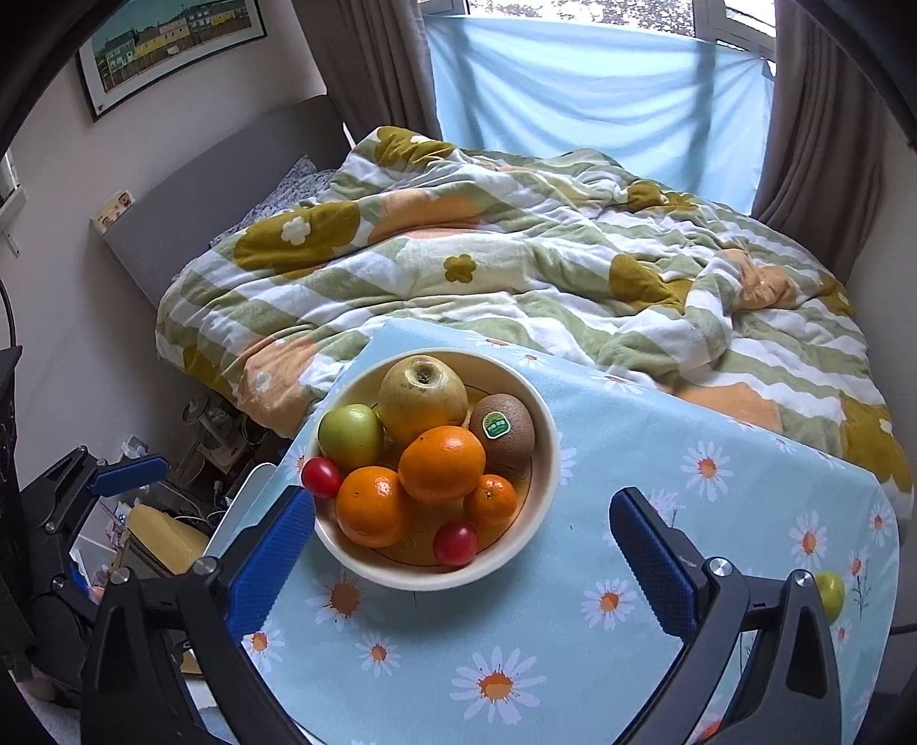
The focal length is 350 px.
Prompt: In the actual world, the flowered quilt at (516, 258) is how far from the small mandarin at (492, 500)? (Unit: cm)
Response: 54.9 cm.

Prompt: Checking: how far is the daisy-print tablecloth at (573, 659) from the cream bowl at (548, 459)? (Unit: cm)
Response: 15.3 cm.

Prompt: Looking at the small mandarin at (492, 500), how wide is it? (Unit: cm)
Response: 3.8 cm.

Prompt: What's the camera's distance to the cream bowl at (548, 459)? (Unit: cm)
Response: 24.3 cm.

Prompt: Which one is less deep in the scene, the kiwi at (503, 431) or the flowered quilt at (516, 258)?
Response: The kiwi.

